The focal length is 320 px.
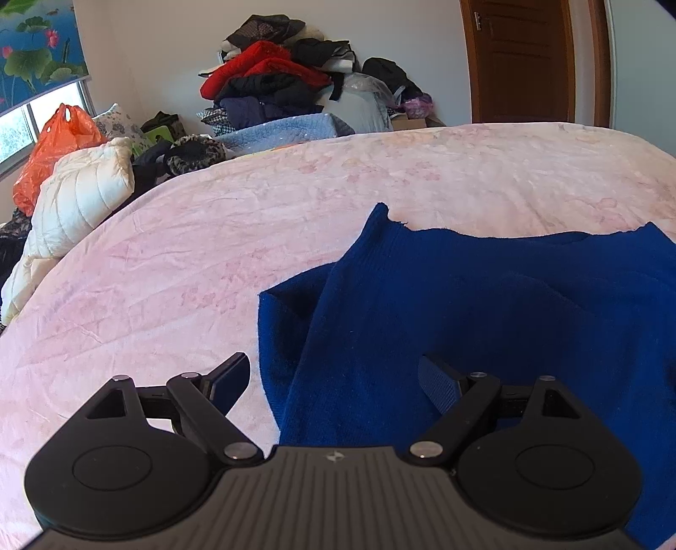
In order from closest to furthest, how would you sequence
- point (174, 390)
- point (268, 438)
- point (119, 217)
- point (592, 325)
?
point (174, 390) < point (592, 325) < point (268, 438) < point (119, 217)

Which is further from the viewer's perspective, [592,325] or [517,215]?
[517,215]

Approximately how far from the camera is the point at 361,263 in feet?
0.741

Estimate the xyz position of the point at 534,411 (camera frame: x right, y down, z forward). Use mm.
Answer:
(54, 35, 67)

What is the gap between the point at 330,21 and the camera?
160.3cm

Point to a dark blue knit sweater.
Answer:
(486, 305)

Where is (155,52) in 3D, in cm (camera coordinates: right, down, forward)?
(-145.4, -185.8, 176.1)

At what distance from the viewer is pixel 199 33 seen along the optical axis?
5.501ft

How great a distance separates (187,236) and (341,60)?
167.7 centimetres

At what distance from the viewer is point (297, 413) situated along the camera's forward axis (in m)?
0.148

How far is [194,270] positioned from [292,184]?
0.628 feet

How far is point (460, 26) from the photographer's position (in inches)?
59.14

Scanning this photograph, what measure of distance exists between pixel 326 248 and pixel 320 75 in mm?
1640

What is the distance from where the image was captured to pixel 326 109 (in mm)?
1568

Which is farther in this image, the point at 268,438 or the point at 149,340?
the point at 149,340

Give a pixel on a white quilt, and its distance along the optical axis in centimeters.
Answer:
[72,191], 48.7 centimeters

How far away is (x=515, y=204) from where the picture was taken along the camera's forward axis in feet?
0.969

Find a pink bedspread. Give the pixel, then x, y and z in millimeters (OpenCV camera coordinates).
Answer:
[169,271], at (-180, -10, 314)

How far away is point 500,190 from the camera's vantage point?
322 mm

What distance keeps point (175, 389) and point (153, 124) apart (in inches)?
107.26

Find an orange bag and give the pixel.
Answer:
(51,148)
